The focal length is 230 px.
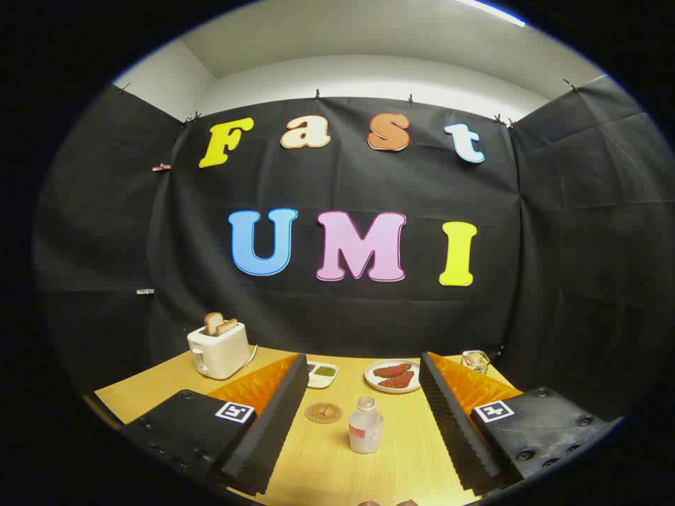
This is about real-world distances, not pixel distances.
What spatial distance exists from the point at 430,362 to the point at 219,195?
111.5cm

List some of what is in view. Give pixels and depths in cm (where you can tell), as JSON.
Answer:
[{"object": "small dish", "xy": [322, 373], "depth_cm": 60.0}, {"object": "cup", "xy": [476, 360], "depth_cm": 52.9}, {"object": "bottle", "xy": [364, 426], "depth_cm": 26.7}, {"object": "wooden table", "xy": [335, 470]}, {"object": "toaster", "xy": [218, 348], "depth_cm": 54.5}, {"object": "coaster", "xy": [323, 412], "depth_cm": 41.1}]

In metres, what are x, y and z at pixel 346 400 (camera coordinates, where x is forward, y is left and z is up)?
(0.468, -0.009, -0.423)

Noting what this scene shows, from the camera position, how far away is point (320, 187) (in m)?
0.906

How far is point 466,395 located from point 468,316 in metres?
0.911

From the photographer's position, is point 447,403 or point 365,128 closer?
point 447,403

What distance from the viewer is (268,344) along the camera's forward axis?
0.896 m

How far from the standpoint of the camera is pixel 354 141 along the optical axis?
901 mm

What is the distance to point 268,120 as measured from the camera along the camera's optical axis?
3.125 ft

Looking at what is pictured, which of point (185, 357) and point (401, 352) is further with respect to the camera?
point (401, 352)

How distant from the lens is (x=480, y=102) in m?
0.854

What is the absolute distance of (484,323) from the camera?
0.802 m

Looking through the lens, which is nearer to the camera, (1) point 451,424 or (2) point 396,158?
(1) point 451,424

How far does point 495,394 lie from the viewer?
0.219ft

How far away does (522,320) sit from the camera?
2.381 feet

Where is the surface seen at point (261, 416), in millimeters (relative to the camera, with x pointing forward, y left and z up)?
(66, 34, -74)

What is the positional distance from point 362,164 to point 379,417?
95.5 cm

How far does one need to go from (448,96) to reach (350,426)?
158.1 cm
